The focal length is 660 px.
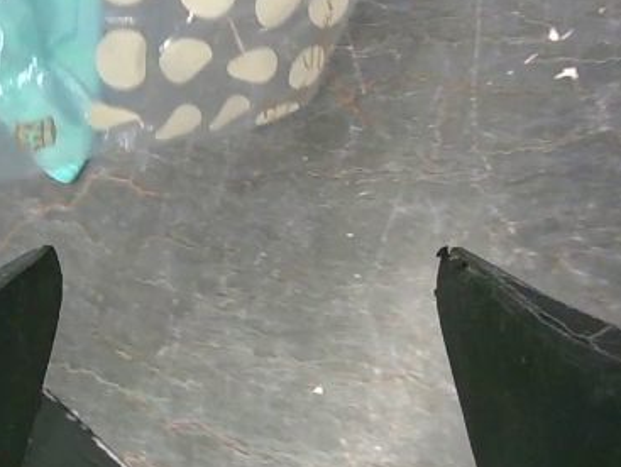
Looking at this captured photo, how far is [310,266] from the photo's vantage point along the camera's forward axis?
42.7 cm

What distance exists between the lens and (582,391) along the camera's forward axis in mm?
88

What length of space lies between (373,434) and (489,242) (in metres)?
0.128

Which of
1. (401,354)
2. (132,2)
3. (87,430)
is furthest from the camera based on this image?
(87,430)

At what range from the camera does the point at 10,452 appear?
118mm

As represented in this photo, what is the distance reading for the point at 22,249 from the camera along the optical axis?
22.43 inches

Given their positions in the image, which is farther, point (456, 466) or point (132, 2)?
point (456, 466)

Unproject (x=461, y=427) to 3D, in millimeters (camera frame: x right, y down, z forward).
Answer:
(80, 103, 370)

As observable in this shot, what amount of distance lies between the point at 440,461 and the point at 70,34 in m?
0.291

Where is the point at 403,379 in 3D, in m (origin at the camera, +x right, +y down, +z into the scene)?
(0.052, 0.082, 0.388)

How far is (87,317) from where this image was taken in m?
0.518

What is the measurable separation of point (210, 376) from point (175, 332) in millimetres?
44

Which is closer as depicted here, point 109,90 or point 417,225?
point 109,90

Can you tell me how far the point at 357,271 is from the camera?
0.411m

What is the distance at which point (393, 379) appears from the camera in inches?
15.41

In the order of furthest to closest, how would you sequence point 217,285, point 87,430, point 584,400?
point 87,430 → point 217,285 → point 584,400

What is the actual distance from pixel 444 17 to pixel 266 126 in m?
0.138

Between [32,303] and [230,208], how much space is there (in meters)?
0.338

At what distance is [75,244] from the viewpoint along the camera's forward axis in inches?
21.15

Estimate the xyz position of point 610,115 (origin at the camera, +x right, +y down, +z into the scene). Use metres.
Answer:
(0.156, -0.062, 0.355)

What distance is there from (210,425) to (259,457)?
0.043 metres

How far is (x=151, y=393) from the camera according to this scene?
0.475 metres

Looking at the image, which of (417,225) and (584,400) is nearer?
(584,400)
